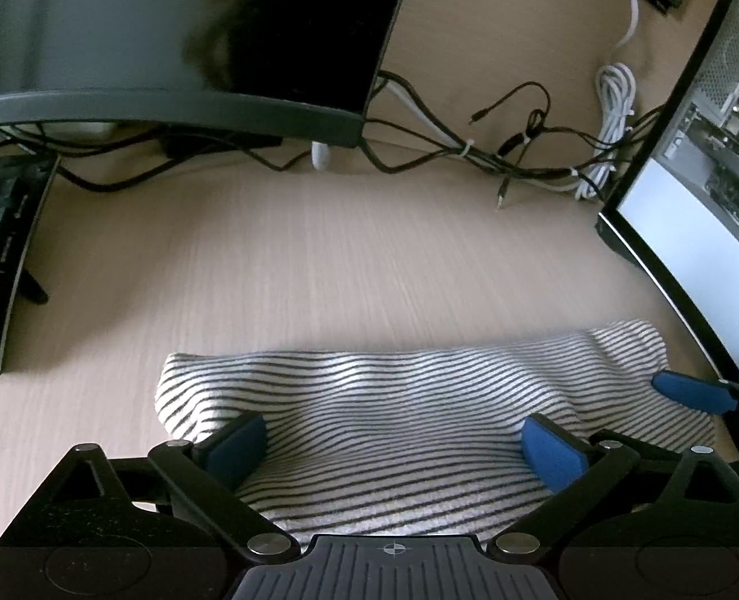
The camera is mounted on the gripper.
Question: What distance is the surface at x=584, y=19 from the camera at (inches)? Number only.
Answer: 13.3

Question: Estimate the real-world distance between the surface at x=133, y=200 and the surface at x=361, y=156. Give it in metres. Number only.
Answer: 0.218

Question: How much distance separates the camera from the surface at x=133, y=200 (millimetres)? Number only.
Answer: 260

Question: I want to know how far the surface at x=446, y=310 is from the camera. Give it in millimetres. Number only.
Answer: 267

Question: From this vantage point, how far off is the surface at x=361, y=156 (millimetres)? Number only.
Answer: 393

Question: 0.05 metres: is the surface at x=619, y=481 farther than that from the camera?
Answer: Yes.

